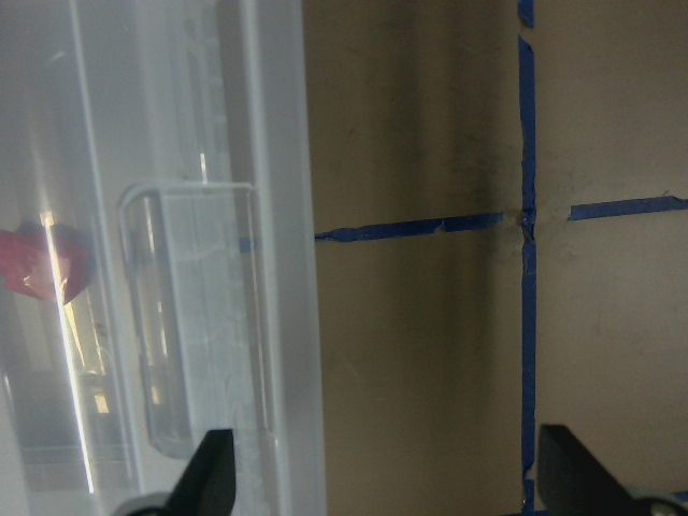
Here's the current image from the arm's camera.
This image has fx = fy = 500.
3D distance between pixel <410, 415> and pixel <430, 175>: 17.2 cm
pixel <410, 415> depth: 35.9 cm
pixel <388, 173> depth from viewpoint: 32.0 cm
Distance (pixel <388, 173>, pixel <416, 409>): 16.9 cm
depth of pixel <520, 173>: 32.6 cm
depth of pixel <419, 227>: 32.9 cm
